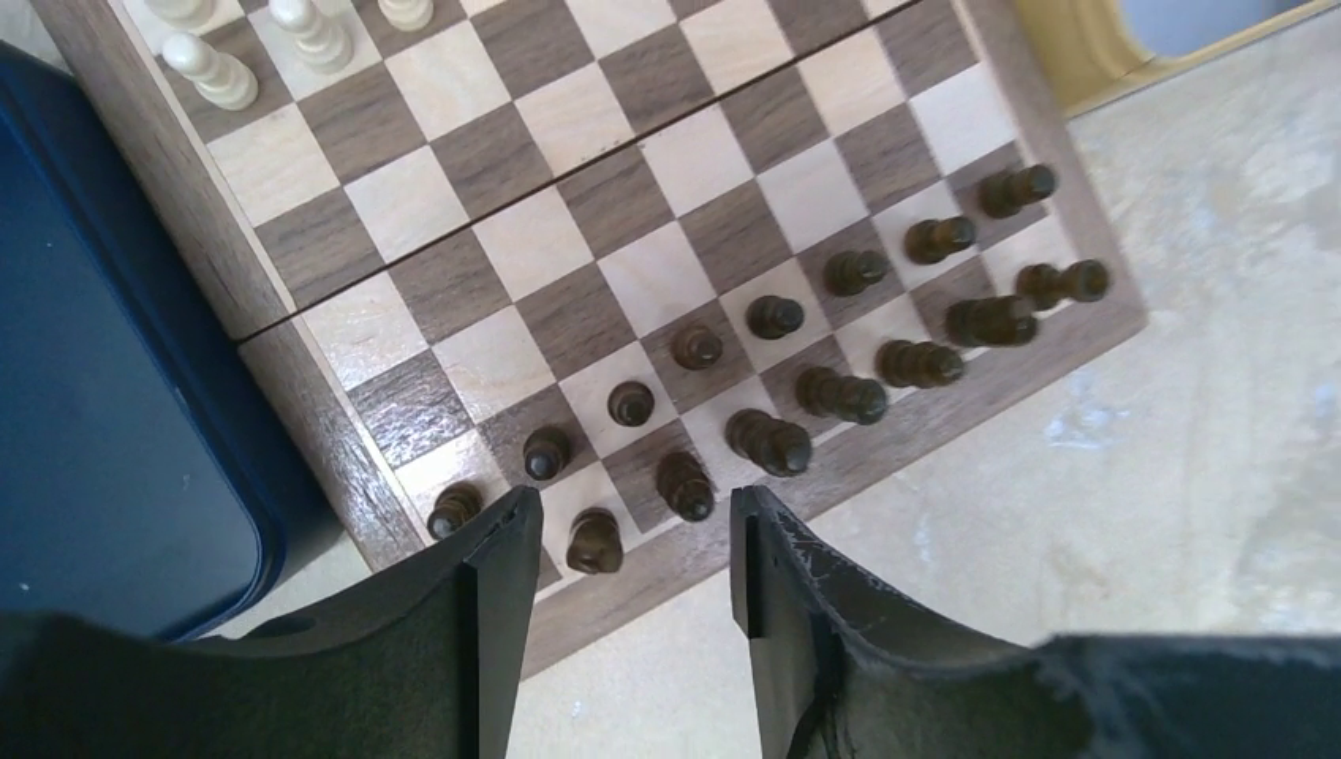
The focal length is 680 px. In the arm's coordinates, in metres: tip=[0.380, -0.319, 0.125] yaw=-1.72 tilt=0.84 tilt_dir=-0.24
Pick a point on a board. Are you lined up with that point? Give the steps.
Board: pixel (579, 169)
Going straight down, the gripper lands at: (631, 459)
Gap right in the picture ≈ -0.018 m
Gap up in the picture ≈ 0.096 m
Picture right, in the arm's axes = (cos(yaw), sin(yaw)) = (cos(-1.72), sin(-1.72)) = (-0.149, -0.989)
Picture up, in the arm's axes = (-sin(yaw), cos(yaw)) = (0.989, -0.149)
Move = gap right × picture right + gap up × picture up = -0.018 × (-0.149, -0.989) + 0.096 × (0.989, -0.149) = (0.098, 0.003) m
Goal = tip + move = (0.380, -0.319) + (0.098, 0.003) = (0.478, -0.316) m
Length of the move = √(0.098² + 0.003²) = 0.098 m
Lined up (within 0.02 m)? 0.098 ≥ 0.02, so no
